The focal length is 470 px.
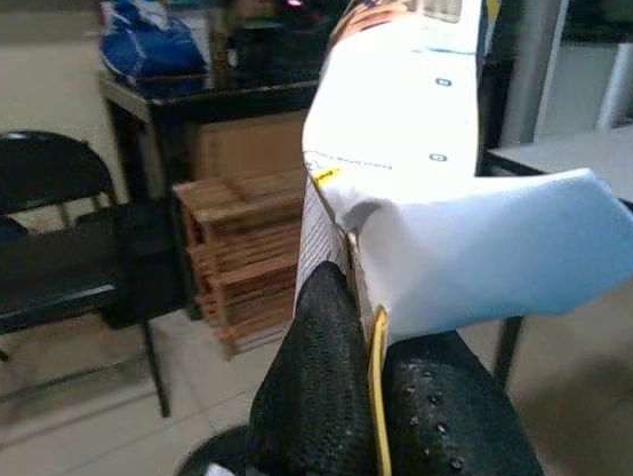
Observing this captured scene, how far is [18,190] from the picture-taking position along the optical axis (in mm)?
907

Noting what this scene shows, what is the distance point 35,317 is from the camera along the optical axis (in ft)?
3.077

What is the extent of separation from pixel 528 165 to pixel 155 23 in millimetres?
1252

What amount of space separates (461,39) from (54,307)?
1.026m

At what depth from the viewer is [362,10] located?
125 mm

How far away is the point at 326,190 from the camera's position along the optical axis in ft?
0.274

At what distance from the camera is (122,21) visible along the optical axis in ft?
4.754

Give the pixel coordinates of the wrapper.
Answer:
(409, 150)

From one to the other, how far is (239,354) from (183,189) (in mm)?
478

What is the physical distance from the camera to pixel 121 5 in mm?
1469

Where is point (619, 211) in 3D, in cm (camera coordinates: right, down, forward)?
(4.6, -0.4, 7.0)

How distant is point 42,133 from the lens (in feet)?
2.903

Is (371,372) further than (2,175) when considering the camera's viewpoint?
No

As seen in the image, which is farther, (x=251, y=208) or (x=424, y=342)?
(x=251, y=208)

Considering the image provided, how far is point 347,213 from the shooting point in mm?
76

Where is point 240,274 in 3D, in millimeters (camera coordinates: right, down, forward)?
(-195, 93, 1200)

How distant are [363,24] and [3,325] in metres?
1.039

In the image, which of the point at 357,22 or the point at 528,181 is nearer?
the point at 528,181
